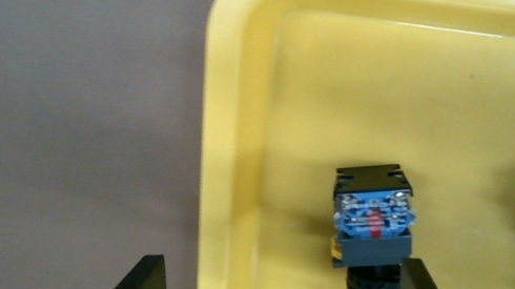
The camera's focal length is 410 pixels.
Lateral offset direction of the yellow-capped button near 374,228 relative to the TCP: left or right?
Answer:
Right.
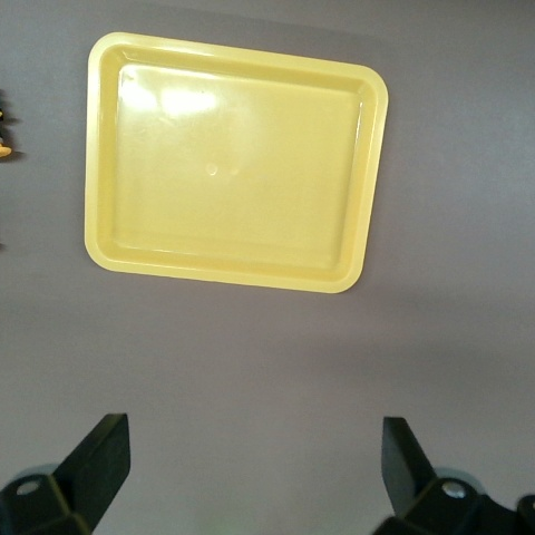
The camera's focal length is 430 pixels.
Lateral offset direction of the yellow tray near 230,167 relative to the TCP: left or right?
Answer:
Left.
